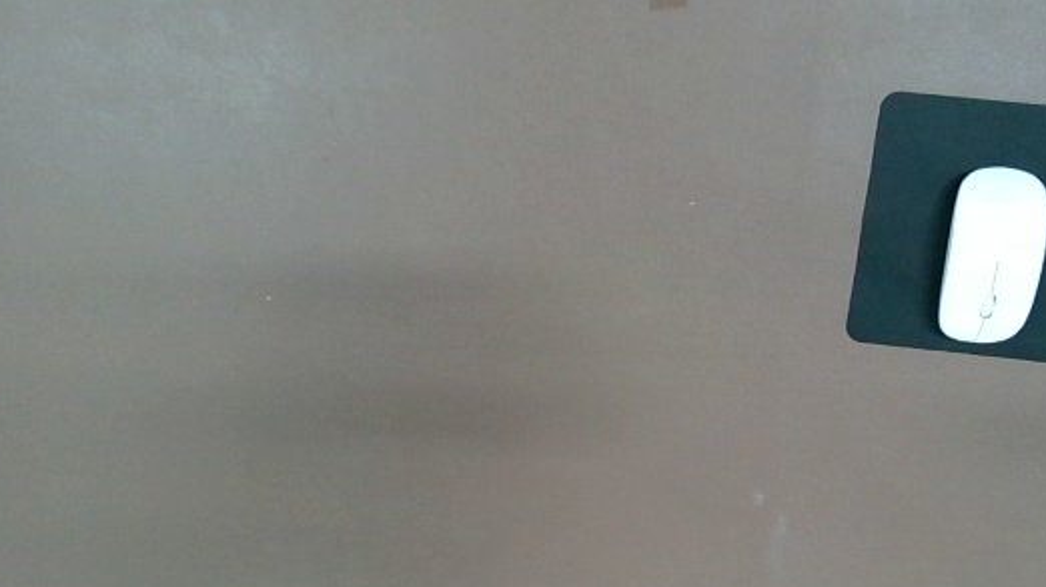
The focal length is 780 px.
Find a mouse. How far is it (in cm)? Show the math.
Position in the image: (994, 257)
Endpoints: (980, 343), (1009, 169)
Span in pixels = sqrt((1009 - 980)^2 + (343 - 169)^2) = 176 px
Actual span: about 11.0 cm
Distance from the camera = focal length * actual span / span in pixels = 780 * 11.0 / 176 = 48.8 cm
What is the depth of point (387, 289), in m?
0.54
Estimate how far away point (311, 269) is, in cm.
54.0
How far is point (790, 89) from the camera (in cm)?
48.8
